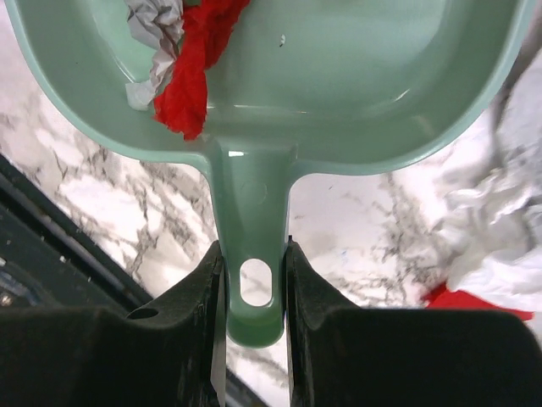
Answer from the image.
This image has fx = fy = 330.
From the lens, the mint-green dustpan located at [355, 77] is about 12 cm away.
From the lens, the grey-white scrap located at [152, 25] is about 10 cm away.
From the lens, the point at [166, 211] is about 21 cm away.
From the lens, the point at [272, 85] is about 12 cm away.
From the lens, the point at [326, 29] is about 11 cm away.
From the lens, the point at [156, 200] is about 21 cm away.
